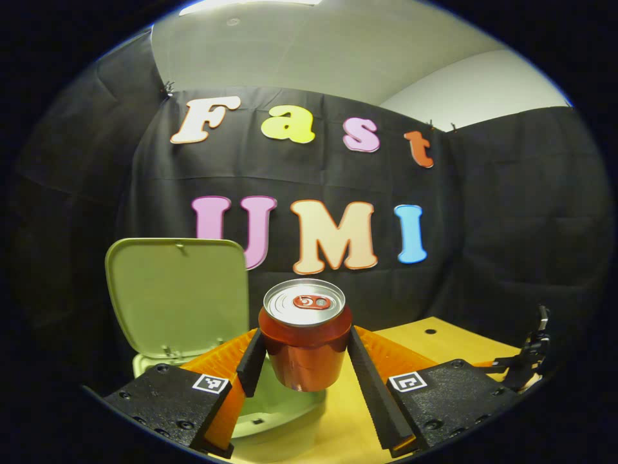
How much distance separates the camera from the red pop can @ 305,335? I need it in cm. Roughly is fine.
10 cm.
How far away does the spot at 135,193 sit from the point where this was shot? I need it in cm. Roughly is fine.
57 cm.
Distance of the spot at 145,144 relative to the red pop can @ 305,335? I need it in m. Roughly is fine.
0.98 m.
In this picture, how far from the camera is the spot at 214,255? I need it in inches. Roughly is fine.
9 in.
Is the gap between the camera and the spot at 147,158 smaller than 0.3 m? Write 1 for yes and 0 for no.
0
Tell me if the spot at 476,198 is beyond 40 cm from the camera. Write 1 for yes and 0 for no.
1
